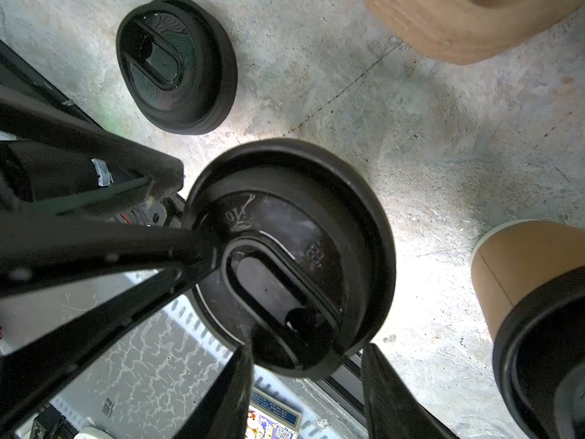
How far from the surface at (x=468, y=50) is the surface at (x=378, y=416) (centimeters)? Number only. 12.8
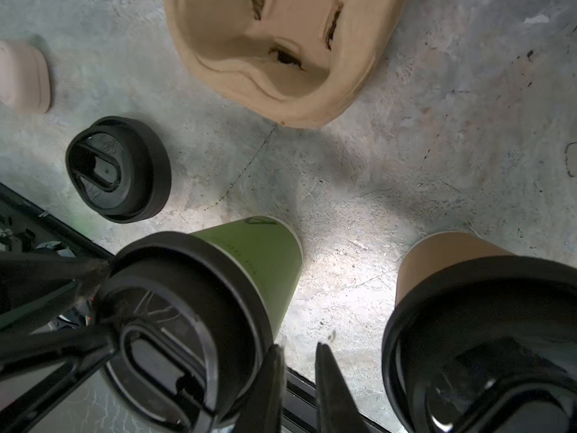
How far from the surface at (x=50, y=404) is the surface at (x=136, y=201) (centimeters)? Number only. 14.9
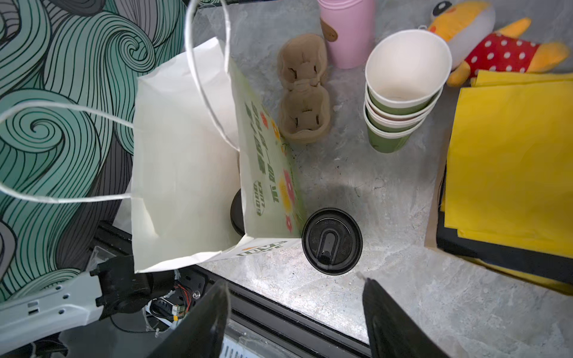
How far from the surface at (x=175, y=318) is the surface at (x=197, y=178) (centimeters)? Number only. 23.7
